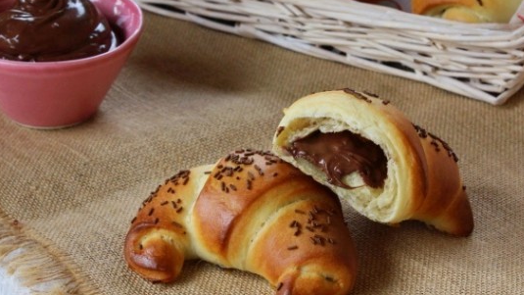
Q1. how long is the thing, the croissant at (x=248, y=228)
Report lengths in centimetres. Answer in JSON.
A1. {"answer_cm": 10.0}

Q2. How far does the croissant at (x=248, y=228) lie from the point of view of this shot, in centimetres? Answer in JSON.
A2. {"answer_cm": 70.3}

